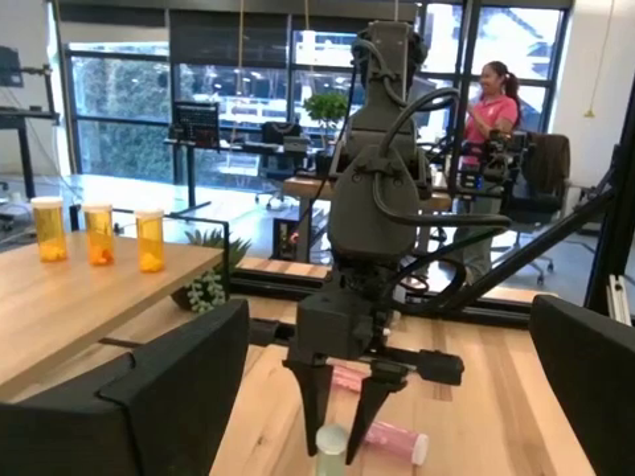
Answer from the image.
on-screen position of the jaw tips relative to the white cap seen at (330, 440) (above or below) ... above
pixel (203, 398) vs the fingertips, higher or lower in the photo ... lower
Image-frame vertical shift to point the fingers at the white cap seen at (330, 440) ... down
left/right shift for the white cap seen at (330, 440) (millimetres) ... left by 27
